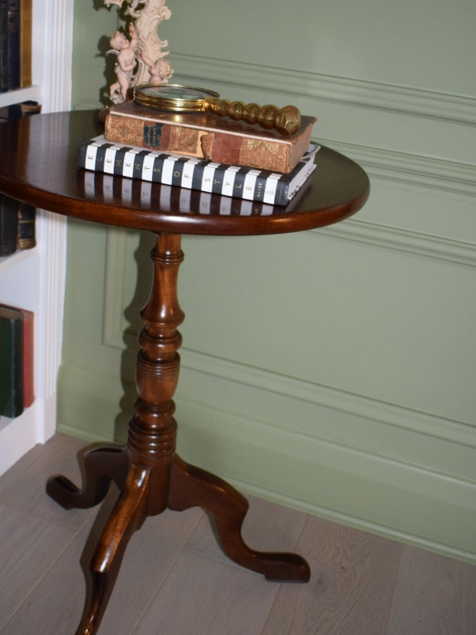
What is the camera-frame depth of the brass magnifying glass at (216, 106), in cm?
114.6
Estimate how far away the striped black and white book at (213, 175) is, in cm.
105.2
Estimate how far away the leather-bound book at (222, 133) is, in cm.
107.4
